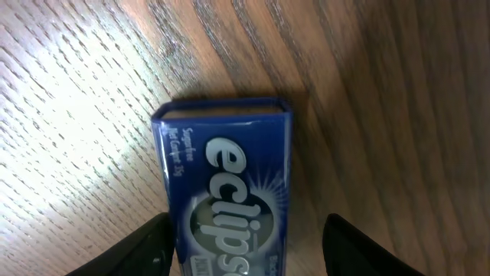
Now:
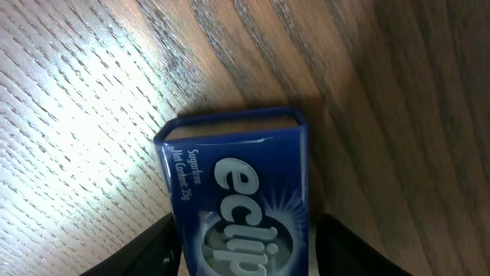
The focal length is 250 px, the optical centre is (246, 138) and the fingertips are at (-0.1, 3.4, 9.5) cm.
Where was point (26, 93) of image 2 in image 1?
[24, 69]
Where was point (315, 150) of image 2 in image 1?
[297, 138]
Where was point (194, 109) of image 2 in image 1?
[188, 94]
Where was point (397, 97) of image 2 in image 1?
[373, 95]
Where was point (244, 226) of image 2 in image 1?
[230, 203]
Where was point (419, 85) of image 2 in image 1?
[392, 85]
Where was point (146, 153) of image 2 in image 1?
[139, 134]
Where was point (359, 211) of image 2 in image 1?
[335, 199]
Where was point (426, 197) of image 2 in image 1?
[394, 187]
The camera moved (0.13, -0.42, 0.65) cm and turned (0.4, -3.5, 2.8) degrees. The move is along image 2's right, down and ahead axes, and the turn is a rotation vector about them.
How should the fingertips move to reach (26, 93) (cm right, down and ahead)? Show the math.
Same point in image 1: (24, 69)
Lens distortion: small
Corrected for the turn = (24, 69) rotated by (-0.4, 3.5, -2.8) degrees = (47, 84)
Parallax in x = 47 - 26 = 21 px
Pixels from centre = 47 - 246 = -199 px
Depth = (focal length · move right - pixels from centre · move ahead) / parallax = (250 · 0.13 - (-199) · 0.65) / 21 = (32.5 - (-129.35)) / 21 = 161.85 / 21 = 7.7 cm
Right of the camera = (x - centre x) · depth / focal length = (26 - 246) · 7.7 / 250 = -6.8 cm
Down from the camera = (y - centre y) · depth / focal length = (93 - 138) · 7.7 / 250 = -1.4 cm
Offset = (right, down, depth) - fingertips = (-6.8, -1.4, 7.7) - (-0.1, 3.4, 9.5) = (-6.7, -4.8, -1.8) cm
Between the fingers? no
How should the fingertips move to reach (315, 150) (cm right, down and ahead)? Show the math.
Same point in image 1: (297, 138)
Lens distortion: small
Corrected for the turn = (297, 138) rotated by (-0.4, 3.5, -2.8) degrees = (313, 137)
Parallax in y = 137 - 150 = -13 px
Pixels from centre = 137 - 138 = -1 px
Depth = (focal length · move down - pixels from centre · move ahead) / parallax = (250 · (-0.42) - (-1) · 0.65) / (-13) = (-105 - (-0.65)) / (-13) = -104.35 / (-13) = 8.0 cm
Right of the camera = (x - centre x) · depth / focal length = (315 - 246) · 8.0 / 250 = 2.2 cm
Down from the camera = (y - centre y) · depth / focal length = (150 - 138) · 8.0 / 250 = 0.4 cm
Offset = (right, down, depth) - fingertips = (2.2, 0.4, 8.0) - (-0.1, 3.4, 9.5) = (2.3, -3.0, -1.5) cm
Between the fingers? no
